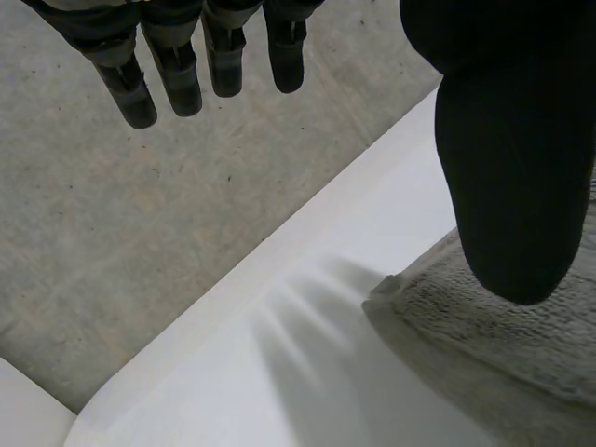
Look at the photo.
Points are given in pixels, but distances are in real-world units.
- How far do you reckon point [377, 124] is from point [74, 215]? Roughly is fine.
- 45 centimeters.
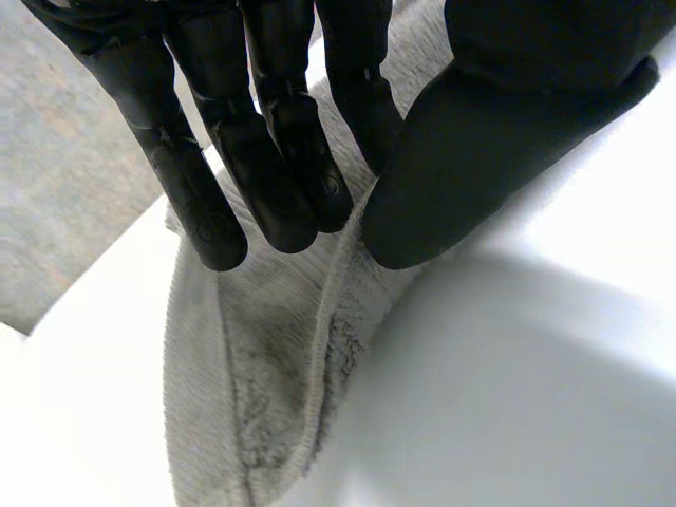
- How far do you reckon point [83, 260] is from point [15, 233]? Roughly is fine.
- 9 centimeters.
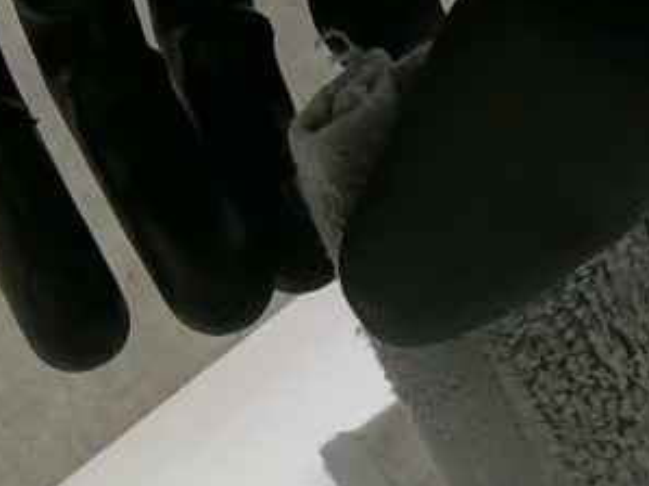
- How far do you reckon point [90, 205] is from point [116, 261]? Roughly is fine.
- 5 centimeters.
